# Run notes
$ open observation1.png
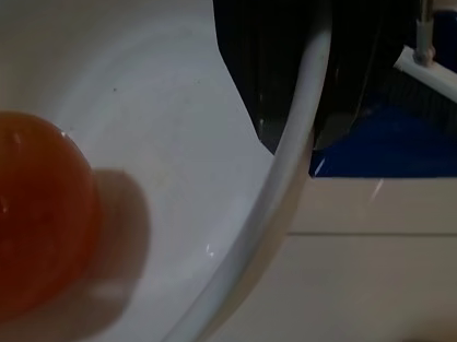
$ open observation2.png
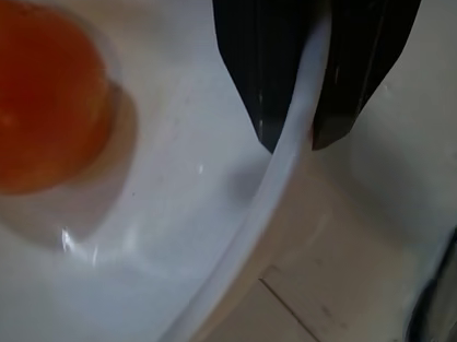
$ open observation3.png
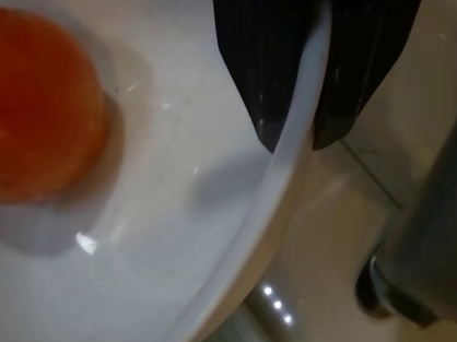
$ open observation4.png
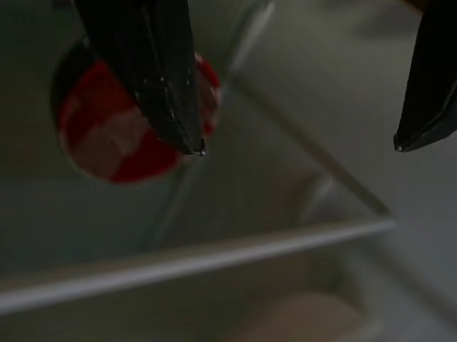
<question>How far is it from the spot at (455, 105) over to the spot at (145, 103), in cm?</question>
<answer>As the crow flies, the spot at (455, 105) to the spot at (145, 103) is 5.9 cm.</answer>
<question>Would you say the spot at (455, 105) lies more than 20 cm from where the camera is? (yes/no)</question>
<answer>no</answer>
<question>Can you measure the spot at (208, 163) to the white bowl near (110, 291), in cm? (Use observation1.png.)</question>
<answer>The Euclidean distance from the spot at (208, 163) to the white bowl near (110, 291) measures 4.8 cm.</answer>
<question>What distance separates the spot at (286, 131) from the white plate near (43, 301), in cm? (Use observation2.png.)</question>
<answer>The white plate near (43, 301) lies at a distance from the spot at (286, 131) of about 10.7 cm.</answer>
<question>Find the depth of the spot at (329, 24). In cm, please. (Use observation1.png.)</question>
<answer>The distance between the lens and the spot at (329, 24) is 6.9 cm.</answer>
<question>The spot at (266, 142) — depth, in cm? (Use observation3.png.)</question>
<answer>The spot at (266, 142) sits 8.4 cm from the camera.</answer>
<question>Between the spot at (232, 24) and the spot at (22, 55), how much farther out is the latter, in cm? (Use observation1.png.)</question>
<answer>Along the optical axis, the spot at (22, 55) is offset behind the spot at (232, 24) by 10.7 cm.</answer>
